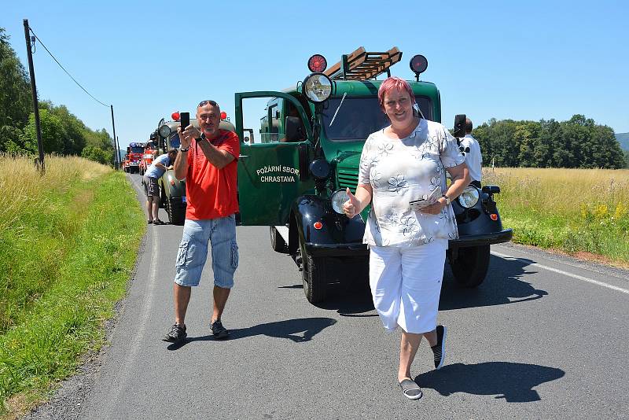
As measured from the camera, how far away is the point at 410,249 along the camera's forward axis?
345 centimetres

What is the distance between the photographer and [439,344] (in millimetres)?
3865

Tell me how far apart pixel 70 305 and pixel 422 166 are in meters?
4.25

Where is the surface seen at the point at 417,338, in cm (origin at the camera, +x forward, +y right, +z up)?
(356, 66, -82)

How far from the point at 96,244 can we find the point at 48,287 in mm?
1968

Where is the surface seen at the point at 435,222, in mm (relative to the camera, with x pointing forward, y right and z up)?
(3426, 744, -79)

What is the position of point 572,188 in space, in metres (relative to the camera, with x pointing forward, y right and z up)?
(14.67, 6.78, 0.57)

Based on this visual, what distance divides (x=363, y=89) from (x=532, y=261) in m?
3.37

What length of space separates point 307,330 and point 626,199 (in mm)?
10058

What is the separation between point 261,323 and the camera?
17.3 feet

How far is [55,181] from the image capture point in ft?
67.7

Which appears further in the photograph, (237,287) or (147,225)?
(147,225)

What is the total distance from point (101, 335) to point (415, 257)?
3.02m

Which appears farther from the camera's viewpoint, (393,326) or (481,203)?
(481,203)

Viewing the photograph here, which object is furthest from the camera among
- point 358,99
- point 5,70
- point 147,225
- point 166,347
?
point 5,70

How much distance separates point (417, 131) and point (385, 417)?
173 cm

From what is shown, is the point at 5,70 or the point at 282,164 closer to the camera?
the point at 282,164

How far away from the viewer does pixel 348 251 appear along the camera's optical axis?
5203 millimetres

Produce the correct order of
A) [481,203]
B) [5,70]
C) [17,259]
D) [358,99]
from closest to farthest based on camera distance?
[481,203] → [358,99] → [17,259] → [5,70]

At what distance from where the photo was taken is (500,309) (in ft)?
17.7

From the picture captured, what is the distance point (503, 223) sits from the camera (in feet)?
35.3

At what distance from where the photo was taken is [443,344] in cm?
386

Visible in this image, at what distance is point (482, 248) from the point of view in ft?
19.6
